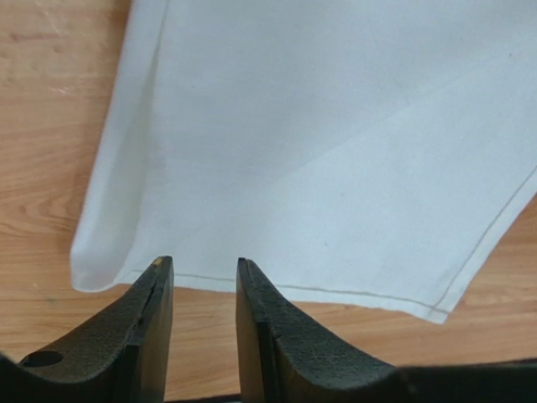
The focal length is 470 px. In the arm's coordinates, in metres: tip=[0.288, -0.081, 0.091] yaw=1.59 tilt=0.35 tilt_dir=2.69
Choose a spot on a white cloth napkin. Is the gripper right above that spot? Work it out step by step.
White cloth napkin: at (362, 90)
Where the gripper would land: (176, 149)
Offset right in the image ~ 0.088 m
Offset up in the image ~ 0.025 m
Image right, in the arm's axes = (cos(yaw), sin(yaw)) = (cos(1.59), sin(1.59)) = (-0.019, 1.000)
Image up, in the arm's axes = (-sin(yaw), cos(yaw)) = (-1.000, -0.019)
Move = offset right * image right + offset up * image up = 0.088 * (-0.019, 1.000) + 0.025 * (-1.000, -0.019) = (-0.027, 0.088) m
Goal = tip + move = (0.288, -0.081) + (-0.027, 0.088) = (0.261, 0.007) m
Distance to move = sqrt((-0.027)**2 + 0.088**2) = 0.092 m
Lined up (within 0.02 m)? 0.092 >= 0.02, so no
